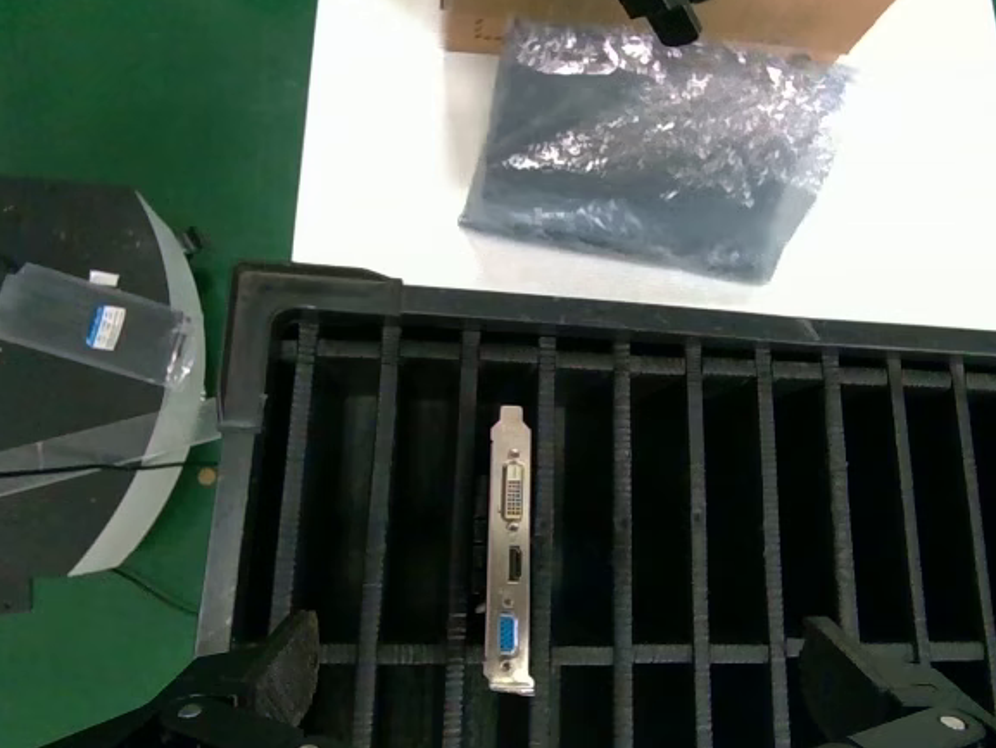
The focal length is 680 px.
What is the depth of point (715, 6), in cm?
46.4
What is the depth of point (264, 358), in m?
0.301
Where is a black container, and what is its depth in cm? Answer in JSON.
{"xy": [746, 475], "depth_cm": 36.3}
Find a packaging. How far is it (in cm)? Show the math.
Location: (636, 147)
Edges: (491, 116), (823, 179)
Span in pixels = √((823 - 491)² + (179 - 116)²) = 338 px
Physical span ≈ 24.2 cm
Depth = focal length × physical span / span in pixels = 680 × 24.2 / 338 = 48.7 cm
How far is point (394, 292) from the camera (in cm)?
31.9
